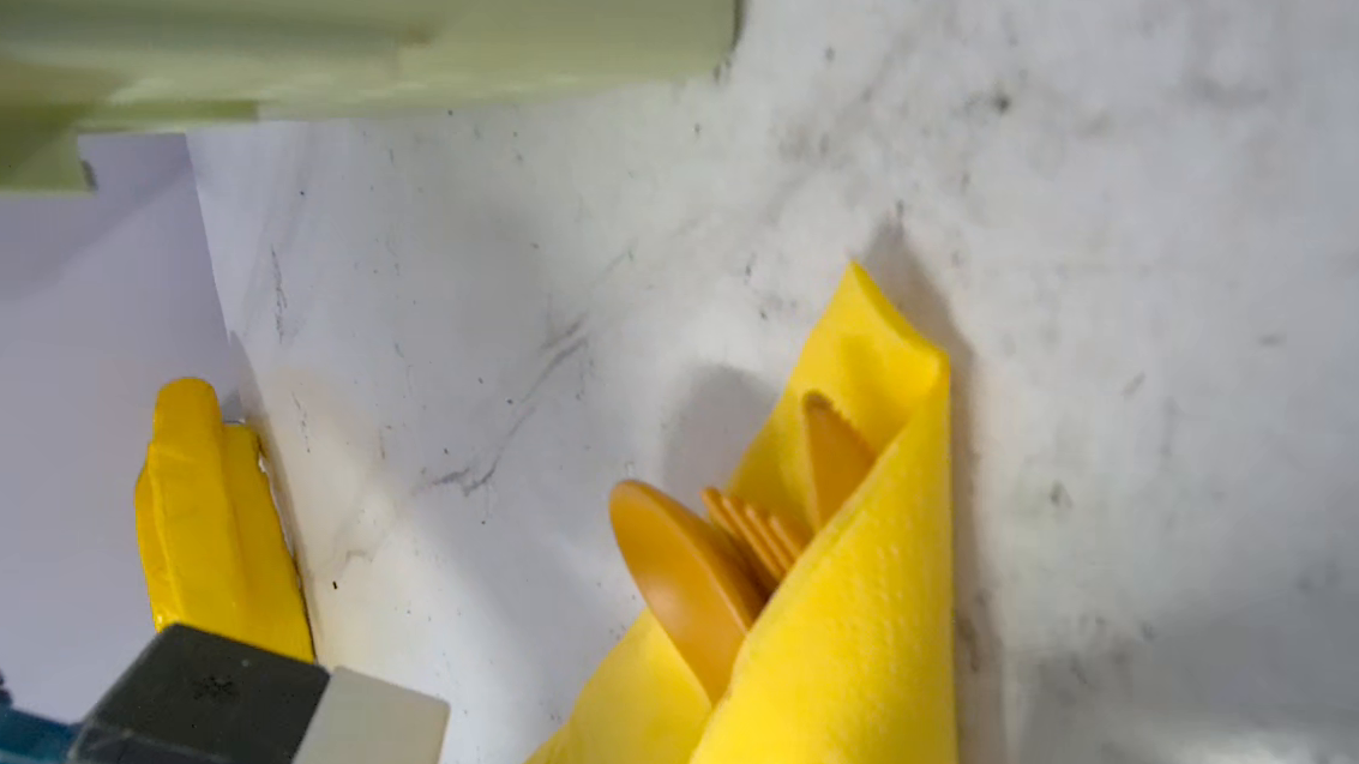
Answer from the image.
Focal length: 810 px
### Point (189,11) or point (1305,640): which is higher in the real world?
point (189,11)

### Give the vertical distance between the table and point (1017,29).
about 0 mm

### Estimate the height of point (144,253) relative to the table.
about 26 mm

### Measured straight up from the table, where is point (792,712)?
about 17 mm

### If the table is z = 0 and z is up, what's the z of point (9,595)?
about 134 mm

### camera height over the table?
about 78 mm

